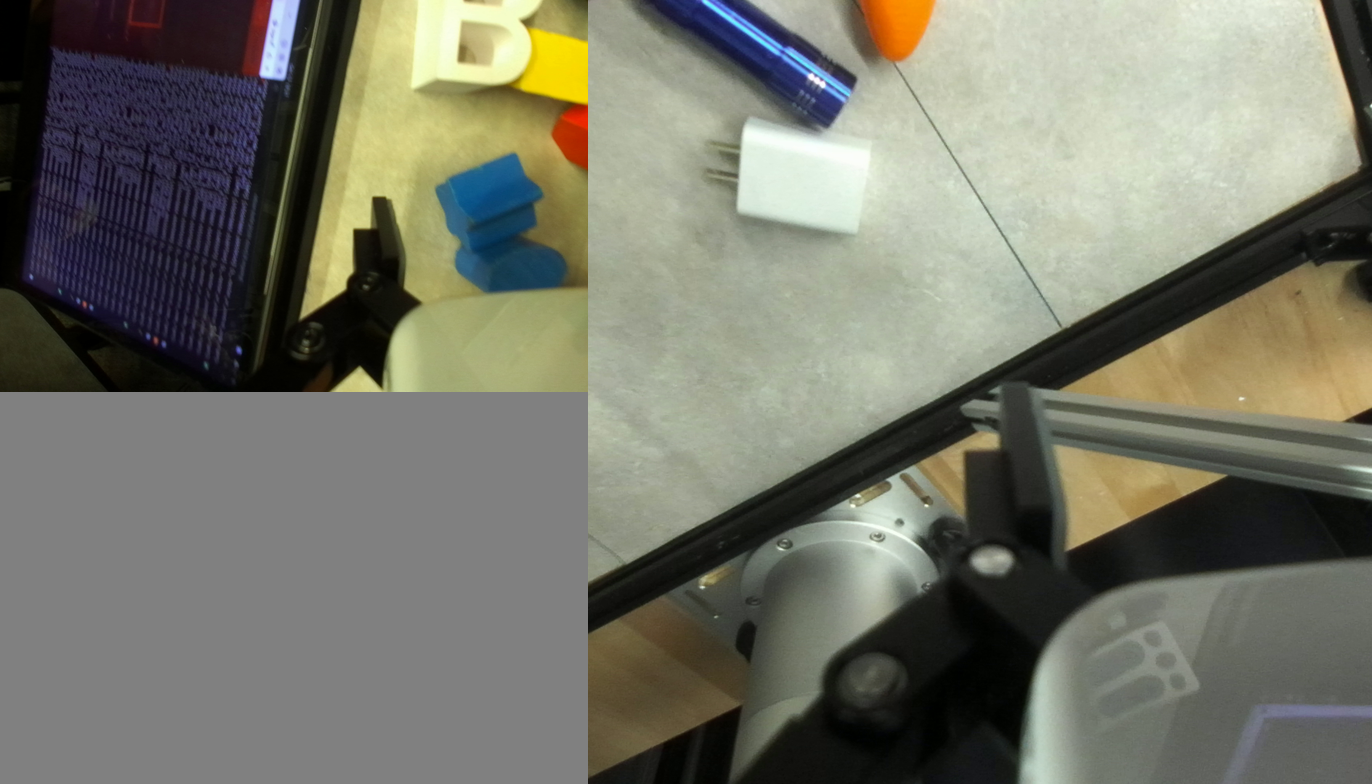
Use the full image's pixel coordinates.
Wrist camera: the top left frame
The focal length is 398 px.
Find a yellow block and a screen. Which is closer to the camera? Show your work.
Yellow block: at (564, 67), depth ≈ 19.9 cm
Screen: at (152, 208), depth ≈ 23.8 cm
Depths: 19.9 < 23.8
Answer: yellow block
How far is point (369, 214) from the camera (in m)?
0.233
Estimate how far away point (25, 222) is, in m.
0.284
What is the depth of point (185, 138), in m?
0.227
